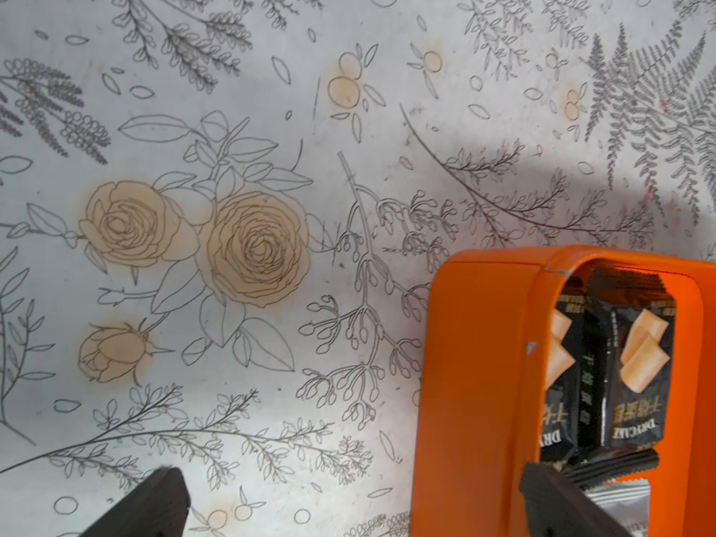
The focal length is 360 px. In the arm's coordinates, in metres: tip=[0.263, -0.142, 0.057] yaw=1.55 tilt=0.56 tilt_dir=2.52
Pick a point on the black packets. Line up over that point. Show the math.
Black packets: pixel (636, 365)
Spot straight below the gripper: (302, 411)
Gap right in the picture ≈ 0.133 m
Gap up in the picture ≈ 0.014 m
Picture right, in the arm's axes = (cos(yaw), sin(yaw)) = (cos(1.55), sin(1.55)) = (0.021, 1.000)
Picture up, in the arm's axes = (-sin(yaw), cos(yaw)) = (-1.000, 0.021)
Move = gap right × picture right + gap up × picture up = 0.133 × (0.021, 1.000) + 0.014 × (-1.000, 0.021) = (-0.011, 0.133) m
Goal = tip + move = (0.263, -0.142) + (-0.011, 0.133) = (0.252, -0.009) m
Length of the move = √((-0.011)² + 0.133²) = 0.133 m
Lined up before the move (within 0.02 m)? 0.133 ≥ 0.02, so no
